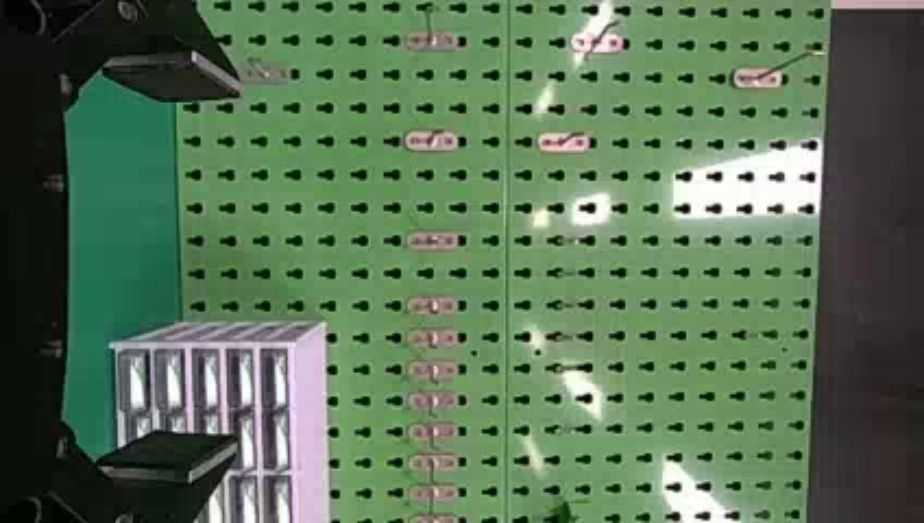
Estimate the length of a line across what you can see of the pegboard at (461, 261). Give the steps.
True size ~ 99.2 cm
Opposite edges: (181, 261), (818, 261)
Size in the image = 818 - 181 = 637 px
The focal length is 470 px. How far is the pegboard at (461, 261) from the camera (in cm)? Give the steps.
Depth = focal length * true size / size in the image = 470 * 99.2 / 637 = 73.2 cm
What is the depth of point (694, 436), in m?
0.752
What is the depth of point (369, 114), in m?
0.706
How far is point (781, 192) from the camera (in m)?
0.731
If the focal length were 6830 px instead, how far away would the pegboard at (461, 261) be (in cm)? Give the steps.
Depth = focal length * true size / size in the image = 6830 * 99.2 / 637 = 1063.6 cm
